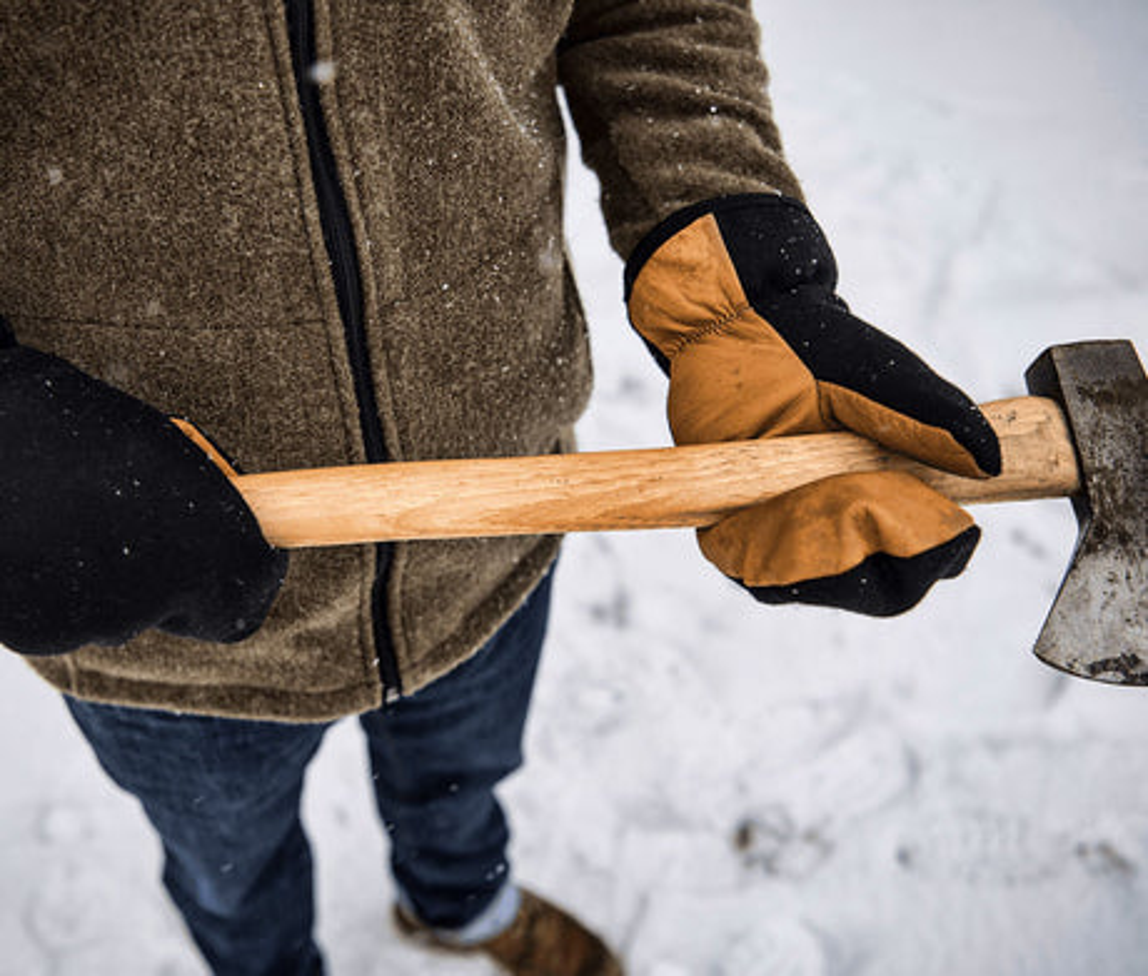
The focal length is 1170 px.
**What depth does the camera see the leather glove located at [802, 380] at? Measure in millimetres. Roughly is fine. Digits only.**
621

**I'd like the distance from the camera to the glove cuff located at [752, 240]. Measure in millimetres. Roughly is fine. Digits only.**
626

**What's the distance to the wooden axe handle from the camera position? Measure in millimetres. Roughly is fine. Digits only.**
616

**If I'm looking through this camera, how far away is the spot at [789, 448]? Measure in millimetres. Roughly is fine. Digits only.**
616

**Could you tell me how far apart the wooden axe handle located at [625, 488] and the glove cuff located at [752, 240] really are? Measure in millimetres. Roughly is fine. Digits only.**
149

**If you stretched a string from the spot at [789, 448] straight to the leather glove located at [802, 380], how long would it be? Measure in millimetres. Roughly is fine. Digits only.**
37

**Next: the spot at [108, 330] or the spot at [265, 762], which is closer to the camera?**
spot at [108, 330]

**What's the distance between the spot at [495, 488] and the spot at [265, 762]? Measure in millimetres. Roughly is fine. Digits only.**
246

